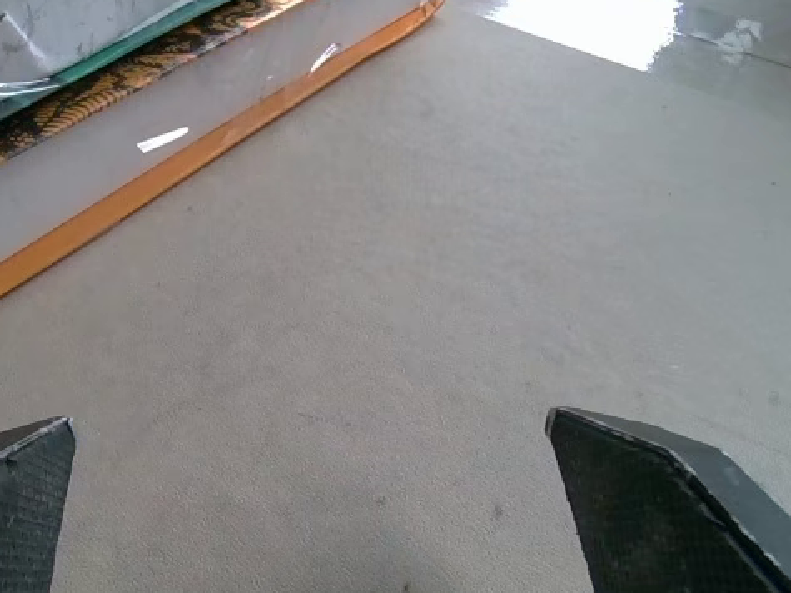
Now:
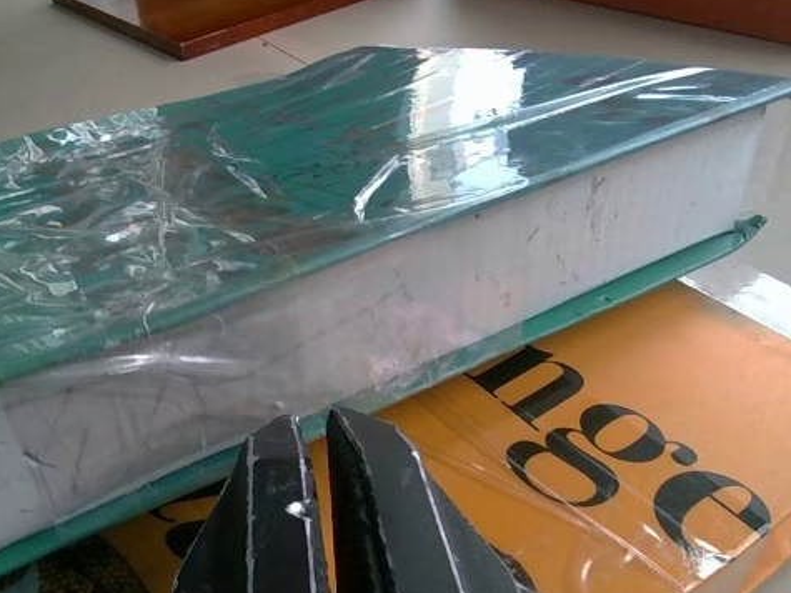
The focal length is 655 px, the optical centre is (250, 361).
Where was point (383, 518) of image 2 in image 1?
on the gripper
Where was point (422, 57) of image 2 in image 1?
out of view
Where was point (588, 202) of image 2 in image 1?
out of view
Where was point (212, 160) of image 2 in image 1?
out of view
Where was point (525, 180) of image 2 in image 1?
out of view
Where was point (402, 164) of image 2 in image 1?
out of view
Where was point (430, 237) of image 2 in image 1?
out of view
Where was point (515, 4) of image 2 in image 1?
out of view
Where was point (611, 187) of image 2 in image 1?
out of view
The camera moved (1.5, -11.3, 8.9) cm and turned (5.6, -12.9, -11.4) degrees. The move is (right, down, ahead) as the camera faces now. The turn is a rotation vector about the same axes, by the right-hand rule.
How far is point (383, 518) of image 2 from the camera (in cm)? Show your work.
In image 1: it moves with the camera, so can't triangulate
Depth ~ 6.9 cm
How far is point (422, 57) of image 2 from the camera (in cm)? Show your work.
In image 1: out of view, so can't triangulate
Depth ~ 22.0 cm
